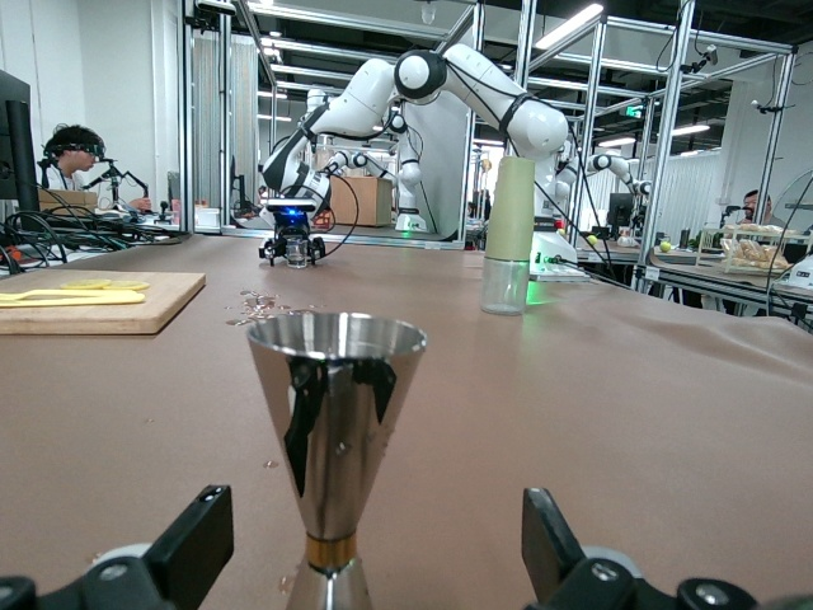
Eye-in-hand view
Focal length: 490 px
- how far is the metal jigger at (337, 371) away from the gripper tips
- roughly 6.7 centimetres
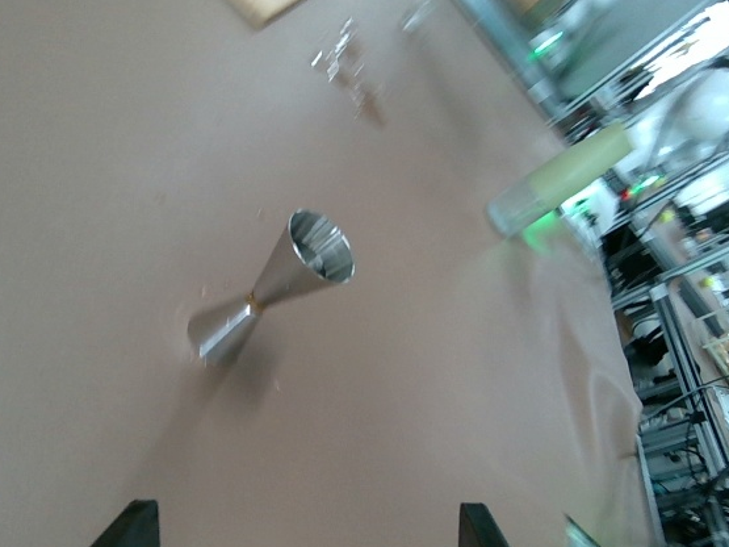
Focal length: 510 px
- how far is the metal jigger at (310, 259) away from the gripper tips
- roughly 16.1 centimetres
